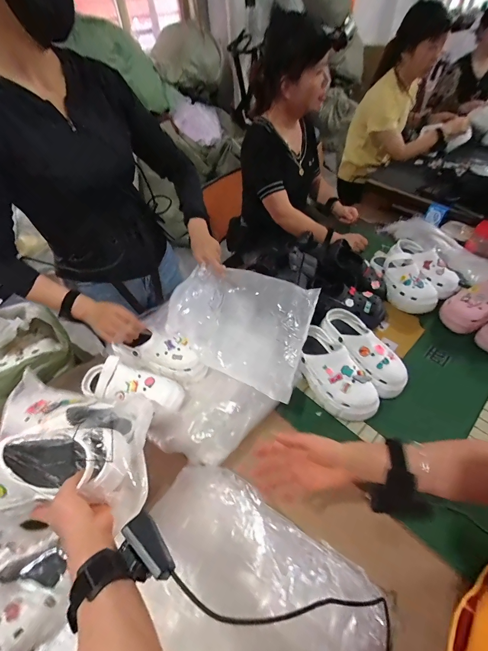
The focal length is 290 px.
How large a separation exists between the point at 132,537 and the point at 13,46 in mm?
763

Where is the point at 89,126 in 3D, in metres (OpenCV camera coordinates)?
(-0.334, -0.430, 0.635)

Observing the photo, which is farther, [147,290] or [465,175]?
[465,175]

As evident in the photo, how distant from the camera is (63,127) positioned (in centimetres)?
58.7

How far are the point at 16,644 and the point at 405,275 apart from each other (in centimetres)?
118.1

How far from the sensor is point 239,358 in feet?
2.173

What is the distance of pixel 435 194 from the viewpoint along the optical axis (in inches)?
58.32

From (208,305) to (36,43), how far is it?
1.766 ft

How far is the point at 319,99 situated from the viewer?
108.2 cm

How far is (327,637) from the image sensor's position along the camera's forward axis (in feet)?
1.435

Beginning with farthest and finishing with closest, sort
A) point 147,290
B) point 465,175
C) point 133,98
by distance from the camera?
point 465,175 → point 147,290 → point 133,98

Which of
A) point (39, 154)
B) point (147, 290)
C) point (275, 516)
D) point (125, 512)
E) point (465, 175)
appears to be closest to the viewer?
point (125, 512)

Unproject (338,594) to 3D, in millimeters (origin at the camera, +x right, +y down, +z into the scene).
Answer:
(154, 440, 480)

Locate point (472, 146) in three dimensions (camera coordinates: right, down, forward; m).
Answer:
(1.305, -1.023, 1.678)

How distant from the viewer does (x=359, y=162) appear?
5.892ft

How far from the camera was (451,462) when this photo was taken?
1.178ft

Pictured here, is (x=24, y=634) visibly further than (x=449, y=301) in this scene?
No

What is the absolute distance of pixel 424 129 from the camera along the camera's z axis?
1844 mm

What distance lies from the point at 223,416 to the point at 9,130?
696mm

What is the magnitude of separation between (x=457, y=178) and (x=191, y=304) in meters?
1.542

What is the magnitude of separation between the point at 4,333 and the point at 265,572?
862 millimetres

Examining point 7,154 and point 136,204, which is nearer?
point 7,154

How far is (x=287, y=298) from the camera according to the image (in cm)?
74.4
